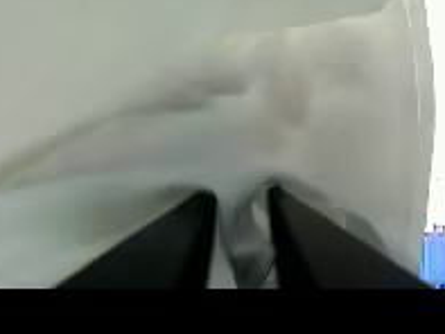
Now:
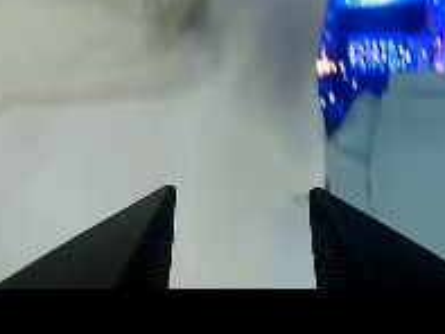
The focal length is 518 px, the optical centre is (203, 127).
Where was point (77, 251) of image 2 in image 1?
on the gripper
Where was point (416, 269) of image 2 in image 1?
on the gripper
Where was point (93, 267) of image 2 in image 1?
on the gripper
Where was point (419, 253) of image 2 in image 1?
on the gripper
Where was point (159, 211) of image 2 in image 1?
on the gripper
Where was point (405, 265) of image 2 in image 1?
on the gripper
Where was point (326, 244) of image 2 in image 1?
on the gripper
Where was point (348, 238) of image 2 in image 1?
on the gripper
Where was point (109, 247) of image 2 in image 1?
on the gripper
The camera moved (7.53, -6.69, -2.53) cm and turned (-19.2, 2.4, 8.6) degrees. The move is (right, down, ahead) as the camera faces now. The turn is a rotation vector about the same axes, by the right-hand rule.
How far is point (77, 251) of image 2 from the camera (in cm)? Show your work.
Match in image 1: it moves with the camera, so can't triangulate
Depth ≈ 11.7 cm
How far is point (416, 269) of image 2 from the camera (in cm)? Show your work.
Match in image 1: it moves with the camera, so can't triangulate
Depth ≈ 11.1 cm
